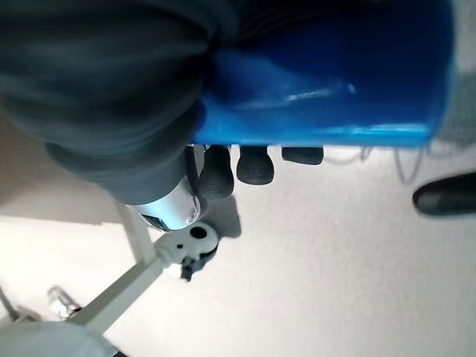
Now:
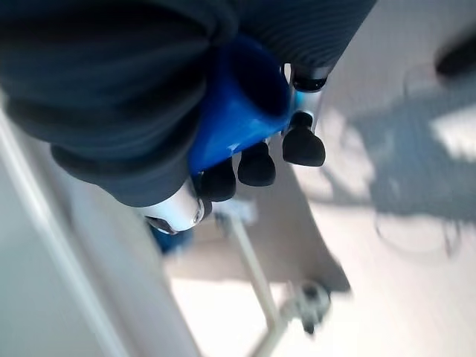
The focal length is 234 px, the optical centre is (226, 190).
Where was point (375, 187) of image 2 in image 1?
hidden
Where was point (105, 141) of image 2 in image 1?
on the gripper
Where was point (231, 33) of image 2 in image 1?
on the gripper
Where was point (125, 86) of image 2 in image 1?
on the gripper
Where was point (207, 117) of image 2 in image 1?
moved
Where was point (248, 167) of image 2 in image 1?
moved
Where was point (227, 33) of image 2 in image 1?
on the gripper
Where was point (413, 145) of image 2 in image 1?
hidden
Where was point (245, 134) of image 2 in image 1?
moved
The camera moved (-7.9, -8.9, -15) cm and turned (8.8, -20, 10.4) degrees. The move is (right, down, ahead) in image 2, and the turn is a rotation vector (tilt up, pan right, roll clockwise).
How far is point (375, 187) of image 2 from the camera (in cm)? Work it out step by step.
Same point in image 1: hidden, so can't triangulate
Estimated depth ≈ 50.8 cm
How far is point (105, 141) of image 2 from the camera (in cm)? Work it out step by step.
Same point in image 1: it moves with the camera, so can't triangulate
Estimated depth ≈ 5.6 cm
